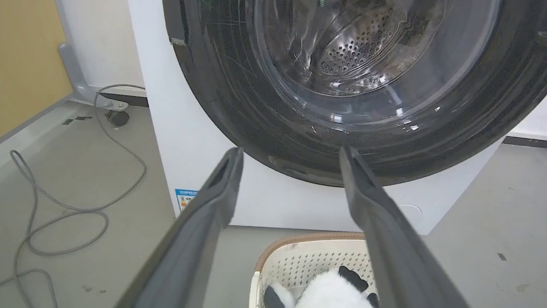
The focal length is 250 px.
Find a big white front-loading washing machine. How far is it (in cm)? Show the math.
Location: (306, 59)
Endpoints: (148, 100), (539, 100)
Size in pixels = 539 - 148 = 391 px
Physical size ≈ 56.1 cm
Depth = focal length * physical size / size in pixels = 250 * 56.1 / 391 = 35.9 cm
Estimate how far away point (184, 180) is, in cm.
47.2
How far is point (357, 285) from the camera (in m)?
0.41
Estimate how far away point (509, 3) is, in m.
0.29
